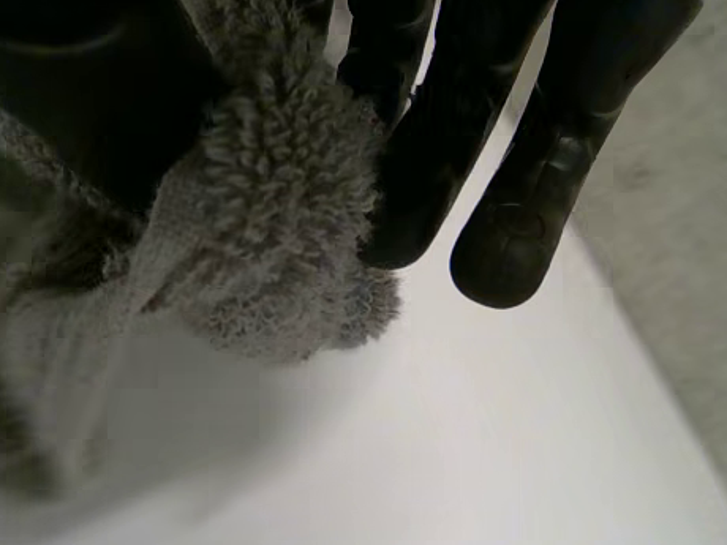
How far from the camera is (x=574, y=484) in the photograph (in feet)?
1.058

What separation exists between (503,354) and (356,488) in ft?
0.526

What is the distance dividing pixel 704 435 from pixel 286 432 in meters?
0.539

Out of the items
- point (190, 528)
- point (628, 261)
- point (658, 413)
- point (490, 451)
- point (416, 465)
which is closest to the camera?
point (190, 528)

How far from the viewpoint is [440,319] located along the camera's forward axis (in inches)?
11.86

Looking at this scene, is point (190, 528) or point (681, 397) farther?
point (681, 397)

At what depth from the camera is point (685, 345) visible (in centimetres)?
60.1

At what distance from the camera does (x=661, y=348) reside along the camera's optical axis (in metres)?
0.612

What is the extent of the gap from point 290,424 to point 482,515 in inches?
3.97

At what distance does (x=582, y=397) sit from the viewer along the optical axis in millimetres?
399

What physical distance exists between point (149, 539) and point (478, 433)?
0.554ft

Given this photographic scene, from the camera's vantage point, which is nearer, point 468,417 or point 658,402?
point 468,417

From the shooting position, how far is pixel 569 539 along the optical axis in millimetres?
290

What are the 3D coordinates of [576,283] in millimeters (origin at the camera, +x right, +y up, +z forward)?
(175, -10, 536)

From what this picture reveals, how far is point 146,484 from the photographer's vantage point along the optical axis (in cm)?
14.3

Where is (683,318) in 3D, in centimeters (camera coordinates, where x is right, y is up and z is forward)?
(29.4, -4.3, 60.0)

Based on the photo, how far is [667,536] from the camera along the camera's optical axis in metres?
0.394

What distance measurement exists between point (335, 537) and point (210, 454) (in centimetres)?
4.8

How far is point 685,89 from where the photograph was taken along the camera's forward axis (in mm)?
588

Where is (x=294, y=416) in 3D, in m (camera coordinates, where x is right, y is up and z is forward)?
(-0.022, -0.045, 0.193)

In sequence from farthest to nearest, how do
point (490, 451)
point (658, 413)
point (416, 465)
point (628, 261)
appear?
1. point (628, 261)
2. point (658, 413)
3. point (490, 451)
4. point (416, 465)

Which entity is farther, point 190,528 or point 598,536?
point 598,536

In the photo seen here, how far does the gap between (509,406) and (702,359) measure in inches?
14.61
